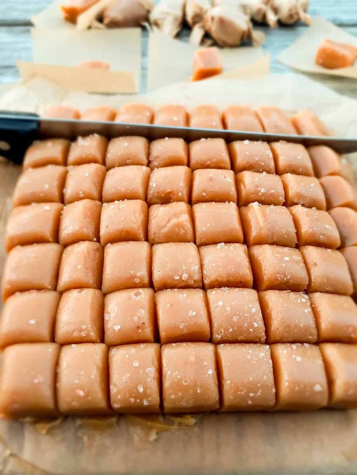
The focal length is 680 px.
Depth reading at the unwrapped caramel piece at <189, 377> in centimeters?
31.4cm.
The surface at <217, 280> is how far from the camera in centimeters?
33.4cm.
How far from the surface at <217, 280> is the unwrapped caramel piece at <189, 377> in centimeters?
5.0cm.
Straight-line distance, the surface at <165, 312> to the surface at <304, 349> in centimeters?
6.9cm.
Estimate the camera's range to the surface at <77, 163>. Use centimeters.
37.3cm.
